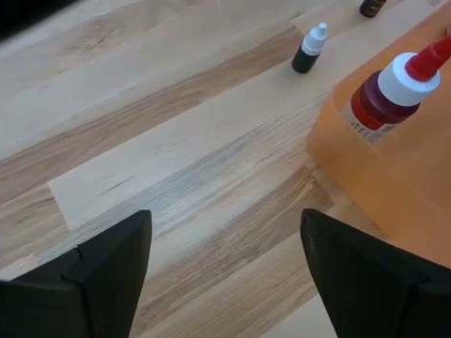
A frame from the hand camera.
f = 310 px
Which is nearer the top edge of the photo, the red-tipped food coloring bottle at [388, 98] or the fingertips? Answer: The red-tipped food coloring bottle at [388, 98]
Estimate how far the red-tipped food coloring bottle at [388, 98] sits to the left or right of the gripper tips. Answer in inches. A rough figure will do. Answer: Right: 4 inches
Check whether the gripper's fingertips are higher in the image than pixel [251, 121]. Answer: No
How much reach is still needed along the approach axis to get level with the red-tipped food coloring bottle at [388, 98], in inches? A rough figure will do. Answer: 3 inches
